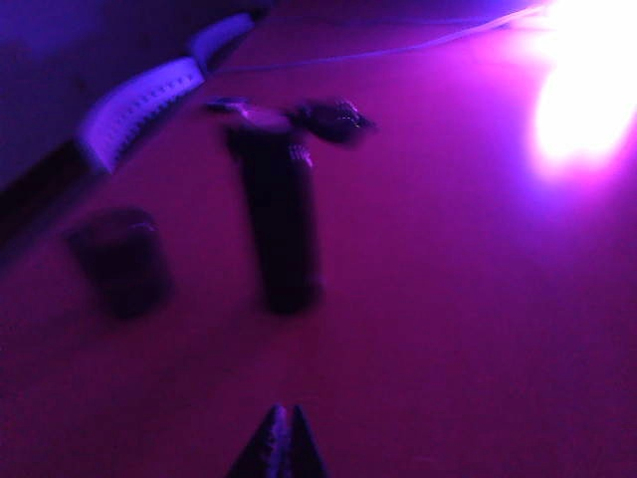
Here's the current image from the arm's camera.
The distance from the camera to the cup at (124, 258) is 45.3 cm.
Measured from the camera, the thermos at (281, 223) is 40.6 cm away.
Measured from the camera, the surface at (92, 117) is 89.0 cm away.
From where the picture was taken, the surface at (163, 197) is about 72.5 cm away.
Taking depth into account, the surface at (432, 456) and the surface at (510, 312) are 16.9 cm apart.
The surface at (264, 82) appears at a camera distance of 118.0 cm.
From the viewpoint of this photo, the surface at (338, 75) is 114.5 cm away.
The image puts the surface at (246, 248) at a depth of 58.0 cm.
